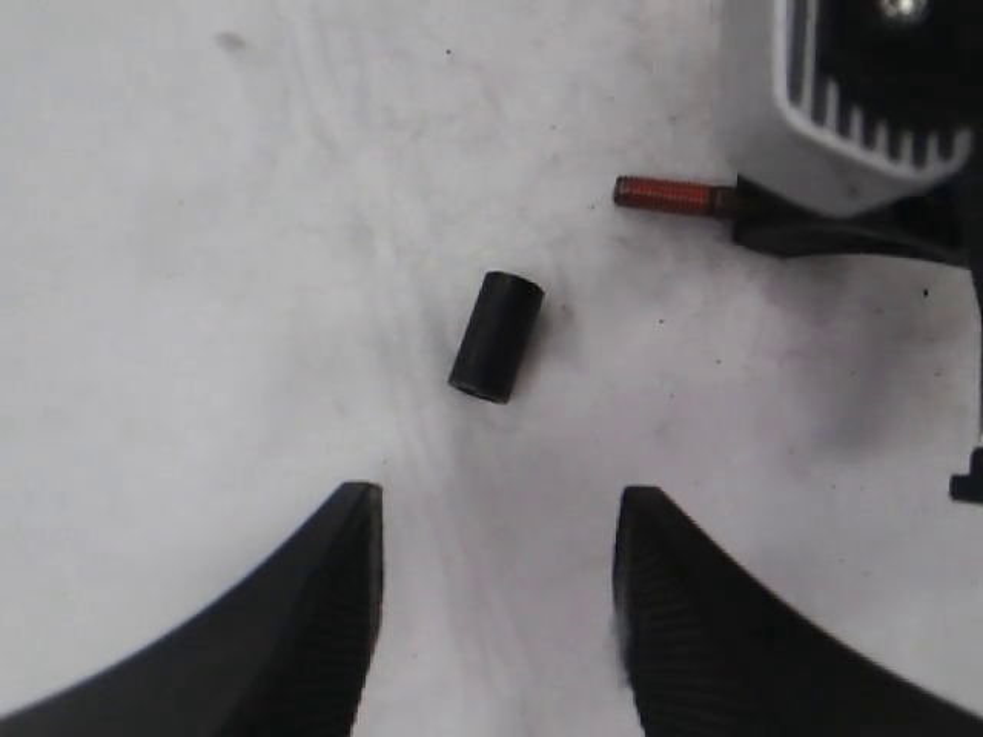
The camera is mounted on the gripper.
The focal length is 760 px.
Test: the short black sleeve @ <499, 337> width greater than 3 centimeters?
No.
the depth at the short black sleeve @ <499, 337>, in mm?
About 203 millimeters.
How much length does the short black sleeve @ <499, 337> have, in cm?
About 3.4 centimeters.
